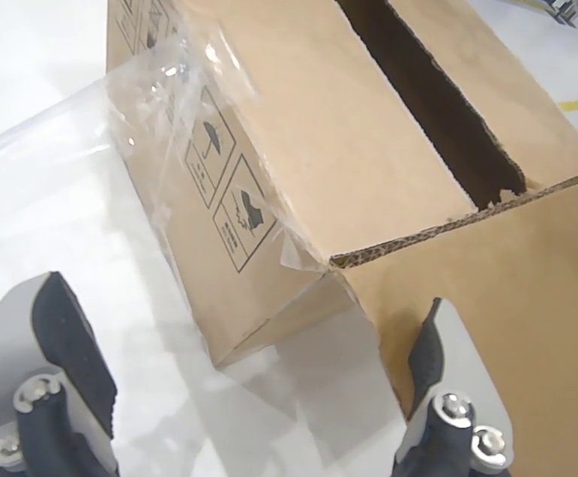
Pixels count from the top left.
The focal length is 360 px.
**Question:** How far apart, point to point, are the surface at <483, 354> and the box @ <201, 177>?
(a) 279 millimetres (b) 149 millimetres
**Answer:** b

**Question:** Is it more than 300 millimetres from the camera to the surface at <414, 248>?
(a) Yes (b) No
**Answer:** b

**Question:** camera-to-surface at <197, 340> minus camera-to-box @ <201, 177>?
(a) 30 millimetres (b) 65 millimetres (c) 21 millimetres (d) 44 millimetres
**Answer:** b

